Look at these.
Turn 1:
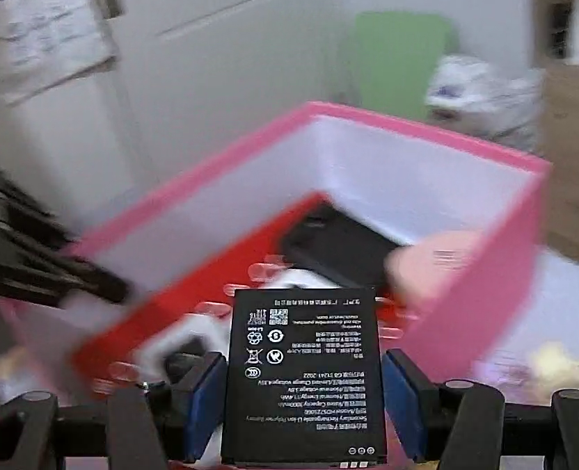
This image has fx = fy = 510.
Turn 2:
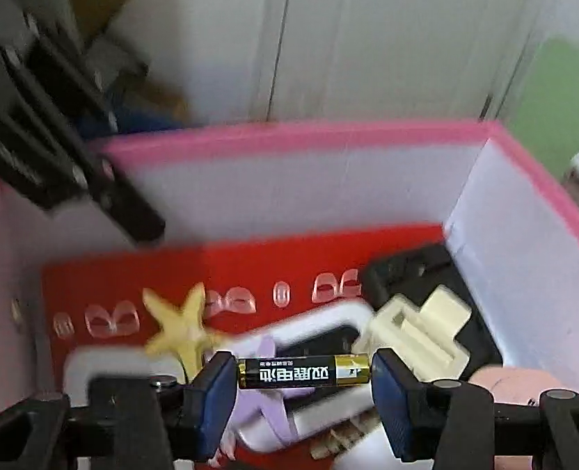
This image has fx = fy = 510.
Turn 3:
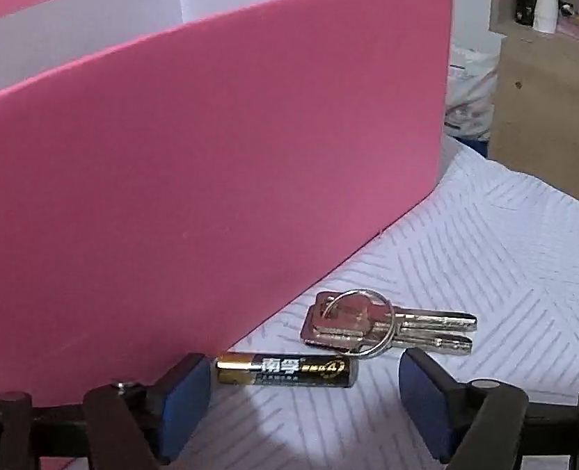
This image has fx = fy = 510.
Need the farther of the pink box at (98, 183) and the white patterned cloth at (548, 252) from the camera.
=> white patterned cloth
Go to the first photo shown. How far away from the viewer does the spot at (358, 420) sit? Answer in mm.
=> 120
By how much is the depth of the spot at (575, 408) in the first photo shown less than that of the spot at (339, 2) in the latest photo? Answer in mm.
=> 64
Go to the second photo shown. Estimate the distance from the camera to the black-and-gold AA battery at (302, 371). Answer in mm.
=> 148
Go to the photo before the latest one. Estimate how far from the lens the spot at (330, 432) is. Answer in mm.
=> 247
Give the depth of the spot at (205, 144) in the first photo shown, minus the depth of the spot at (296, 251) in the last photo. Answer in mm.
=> 1355
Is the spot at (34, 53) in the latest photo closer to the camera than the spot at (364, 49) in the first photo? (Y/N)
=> Y
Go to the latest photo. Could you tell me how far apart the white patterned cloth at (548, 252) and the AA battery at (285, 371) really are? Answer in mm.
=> 133
